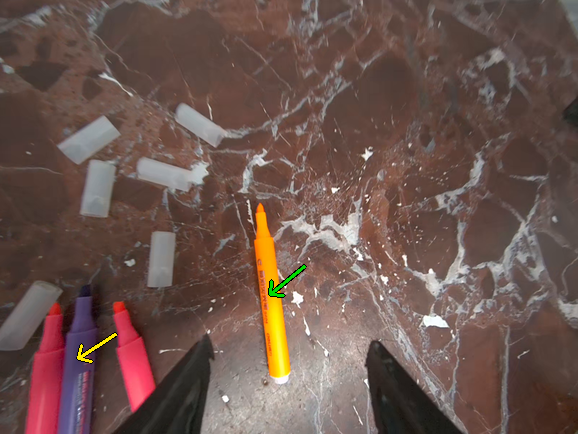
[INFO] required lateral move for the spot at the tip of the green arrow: Left
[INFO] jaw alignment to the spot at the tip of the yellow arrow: Left by 12.8 cm and down by 5.3 cm
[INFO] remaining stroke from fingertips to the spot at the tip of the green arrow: 7.8 cm
